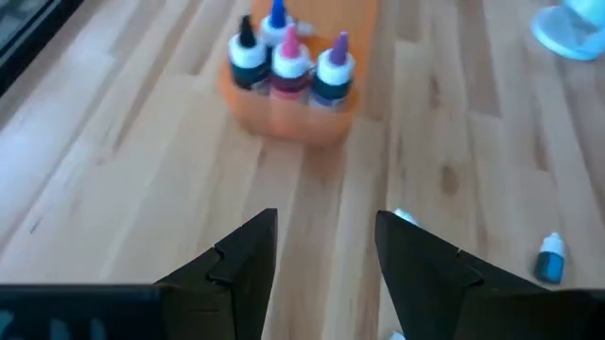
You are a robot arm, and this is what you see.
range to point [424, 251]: 2.9 inches
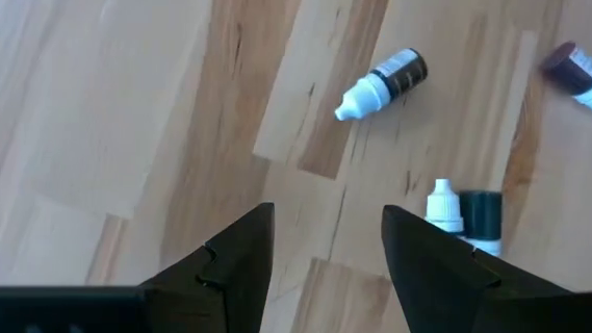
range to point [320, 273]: 6.6 inches
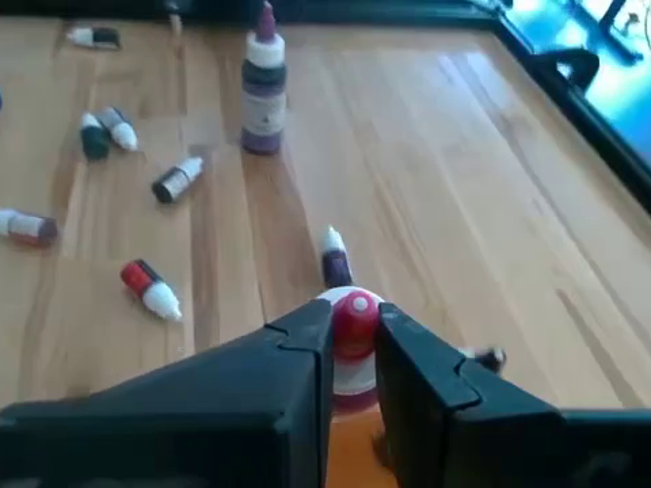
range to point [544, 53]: 20.9 inches
